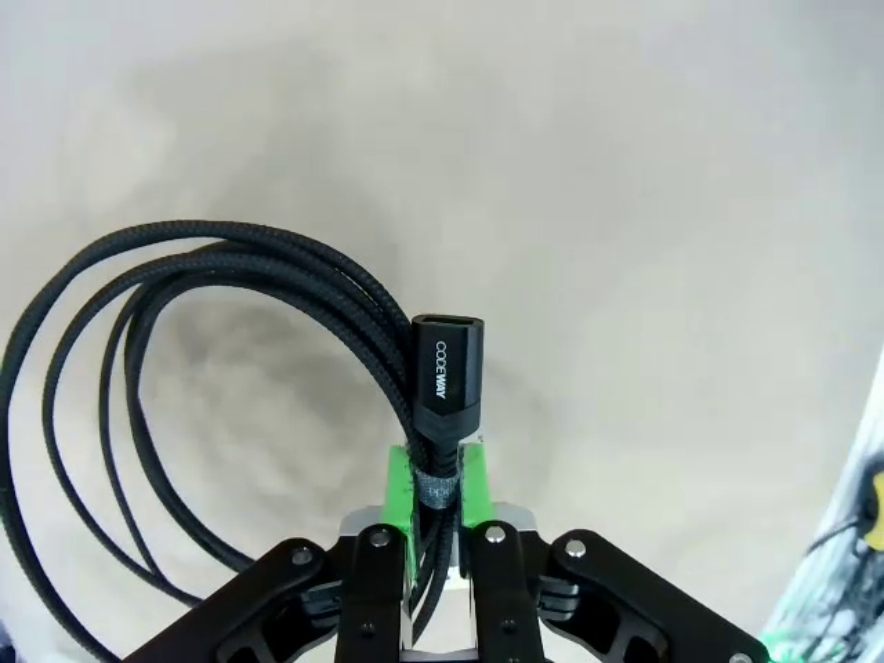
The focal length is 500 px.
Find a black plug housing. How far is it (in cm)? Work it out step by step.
Location: (446, 341)
Opposite edges: (447, 316), (447, 449)
Apparent size = 449 - 316 = 133 px
Physical size ≈ 3.5 cm
Depth = focal length × physical size / apparent size = 500 × 3.5 / 133 = 13.2 cm
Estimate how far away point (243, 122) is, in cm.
16.2
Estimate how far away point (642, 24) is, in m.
0.151
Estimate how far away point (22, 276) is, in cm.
17.7
